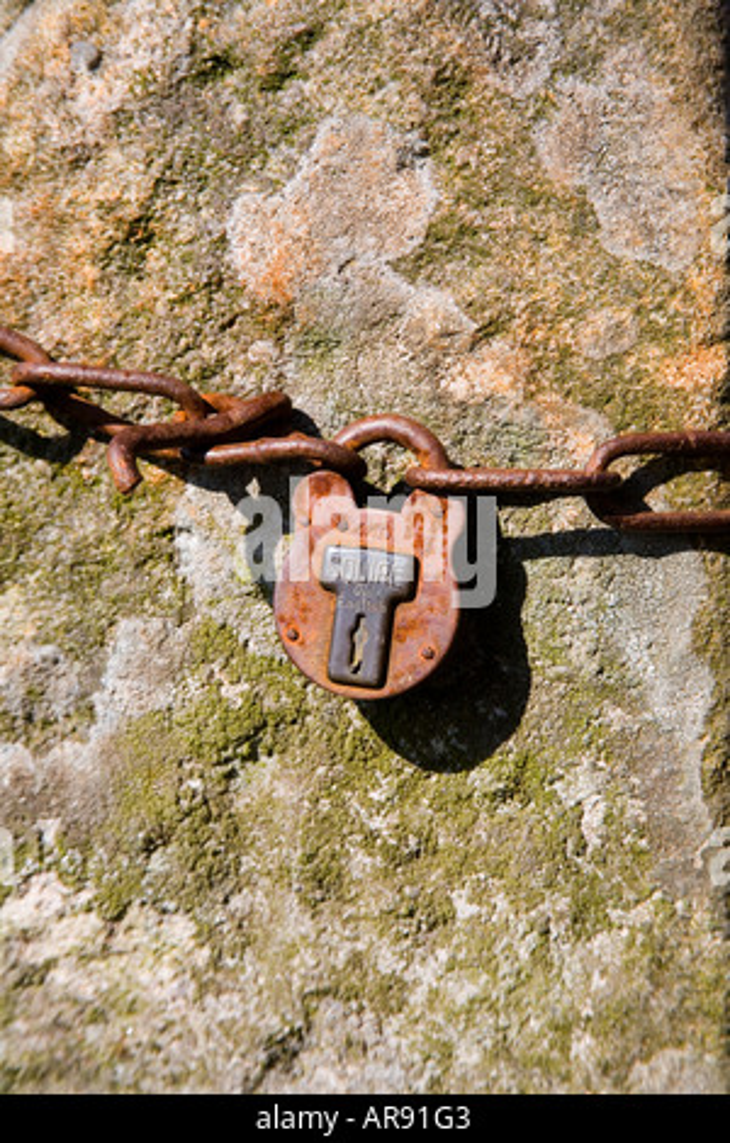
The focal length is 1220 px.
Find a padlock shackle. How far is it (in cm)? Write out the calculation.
Pixel: (397, 436)
Opposite edges: (344, 429), (446, 453)
Size in the image = √((446 − 344)² + (453 − 429)²) = 105 px
True size ≈ 3.6 cm
Distance from the camera = focal length × true size ÷ size in the image = 1220 × 3.6 ÷ 105 = 41.8 cm
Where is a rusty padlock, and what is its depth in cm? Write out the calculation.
Pixel: (368, 589)
Opposite edges: (349, 485), (366, 699)
Size in the image = √((366 − 349)² + (699 − 485)²) = 215 px
True size ≈ 7.3 cm
Distance from the camera = focal length × true size ÷ size in the image = 1220 × 7.3 ÷ 215 = 41.4 cm
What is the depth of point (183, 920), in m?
0.436
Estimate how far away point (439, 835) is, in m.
0.441
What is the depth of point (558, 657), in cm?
44.3
